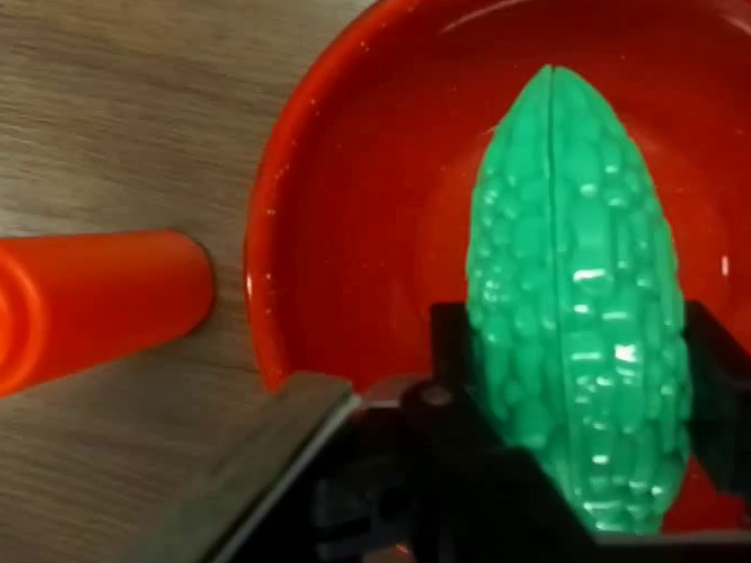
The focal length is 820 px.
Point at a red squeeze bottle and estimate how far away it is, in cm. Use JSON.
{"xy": [23, 308], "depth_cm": 17.4}
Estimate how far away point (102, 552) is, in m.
0.280
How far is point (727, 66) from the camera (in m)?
0.211
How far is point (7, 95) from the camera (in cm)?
27.5
